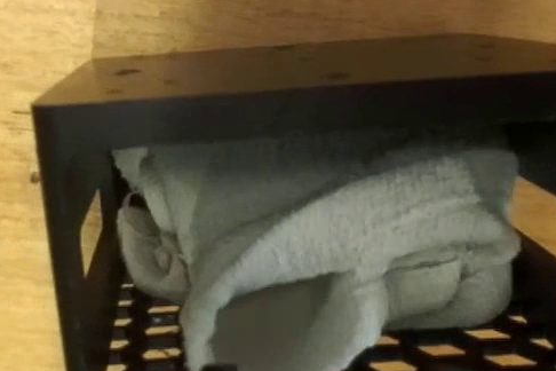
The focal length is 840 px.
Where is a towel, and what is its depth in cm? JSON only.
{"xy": [342, 233], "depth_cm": 20.5}
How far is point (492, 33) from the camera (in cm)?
29.7
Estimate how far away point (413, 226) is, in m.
0.209
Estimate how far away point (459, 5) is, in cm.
29.4
